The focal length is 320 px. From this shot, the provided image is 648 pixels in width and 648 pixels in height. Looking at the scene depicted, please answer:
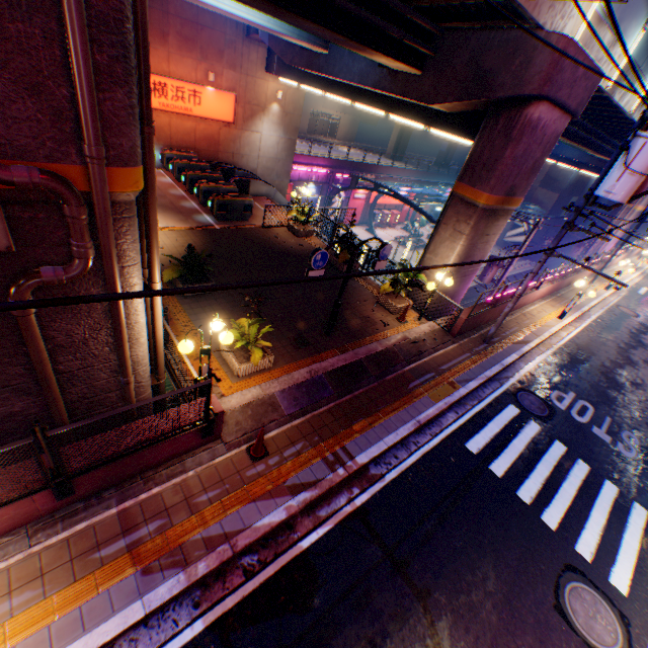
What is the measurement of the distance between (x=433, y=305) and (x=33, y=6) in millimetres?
13510

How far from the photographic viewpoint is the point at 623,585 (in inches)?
276

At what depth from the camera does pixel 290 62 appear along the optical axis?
16.3 meters

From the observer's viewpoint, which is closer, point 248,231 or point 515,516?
point 515,516

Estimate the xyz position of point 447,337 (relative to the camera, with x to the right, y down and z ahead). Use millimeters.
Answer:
(4841, 538, 12750)

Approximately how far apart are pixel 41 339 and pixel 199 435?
318 centimetres

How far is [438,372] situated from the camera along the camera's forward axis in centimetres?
1102

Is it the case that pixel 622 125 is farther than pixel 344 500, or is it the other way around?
pixel 622 125

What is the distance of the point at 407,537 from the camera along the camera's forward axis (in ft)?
21.9

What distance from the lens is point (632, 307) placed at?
75.4 feet

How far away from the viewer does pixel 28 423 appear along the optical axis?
5777 millimetres

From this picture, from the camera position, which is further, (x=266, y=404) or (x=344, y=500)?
(x=266, y=404)

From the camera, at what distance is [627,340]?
1791cm

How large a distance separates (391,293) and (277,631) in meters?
11.0

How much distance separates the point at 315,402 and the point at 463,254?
856cm

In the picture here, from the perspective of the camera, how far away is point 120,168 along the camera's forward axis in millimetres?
4344

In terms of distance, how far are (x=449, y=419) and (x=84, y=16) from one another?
10.6 m

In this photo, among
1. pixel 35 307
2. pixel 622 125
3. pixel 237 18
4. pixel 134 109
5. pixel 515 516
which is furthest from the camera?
pixel 622 125

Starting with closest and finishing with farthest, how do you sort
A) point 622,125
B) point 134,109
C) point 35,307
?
point 35,307, point 134,109, point 622,125

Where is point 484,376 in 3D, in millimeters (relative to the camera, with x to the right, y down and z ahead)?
(5696, 1851, 11500)

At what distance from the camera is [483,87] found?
1009cm

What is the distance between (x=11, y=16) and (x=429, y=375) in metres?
11.1

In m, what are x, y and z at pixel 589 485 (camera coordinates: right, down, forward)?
(7.39, 4.49, 9.01)
